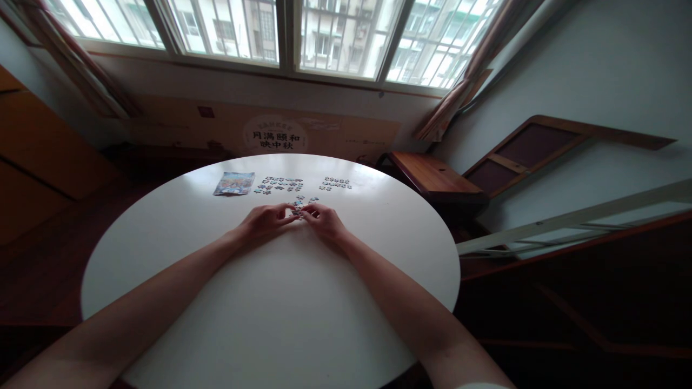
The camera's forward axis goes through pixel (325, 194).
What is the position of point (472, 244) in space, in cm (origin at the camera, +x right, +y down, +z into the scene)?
(73.7, 33.2, 85.8)

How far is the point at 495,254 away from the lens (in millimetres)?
1153

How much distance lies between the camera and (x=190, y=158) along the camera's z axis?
1.570 metres

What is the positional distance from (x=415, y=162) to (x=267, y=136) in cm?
125.1

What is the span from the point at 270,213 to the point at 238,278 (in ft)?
0.515

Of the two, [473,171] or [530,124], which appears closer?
[530,124]

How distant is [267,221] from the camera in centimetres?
35.1

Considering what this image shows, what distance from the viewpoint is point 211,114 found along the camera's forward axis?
4.282 ft

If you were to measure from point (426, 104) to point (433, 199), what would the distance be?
41.44 inches

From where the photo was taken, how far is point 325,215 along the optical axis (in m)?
0.368

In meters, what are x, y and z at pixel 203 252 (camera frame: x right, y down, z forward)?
(-0.201, 0.126, 0.282)

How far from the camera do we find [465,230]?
126.1 cm

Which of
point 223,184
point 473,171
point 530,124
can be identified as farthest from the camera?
point 473,171

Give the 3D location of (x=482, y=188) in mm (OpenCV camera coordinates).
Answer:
(1056, -53, 1158)

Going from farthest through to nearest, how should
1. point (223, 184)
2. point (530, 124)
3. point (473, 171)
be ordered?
point (473, 171), point (530, 124), point (223, 184)

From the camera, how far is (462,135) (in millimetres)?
1350

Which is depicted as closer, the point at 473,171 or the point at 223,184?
the point at 223,184

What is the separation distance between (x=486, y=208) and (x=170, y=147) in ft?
8.165

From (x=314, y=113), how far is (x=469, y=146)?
4.058ft

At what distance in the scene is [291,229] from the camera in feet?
1.304

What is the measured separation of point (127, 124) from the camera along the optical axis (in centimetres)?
125.0

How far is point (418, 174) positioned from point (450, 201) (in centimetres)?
31.0
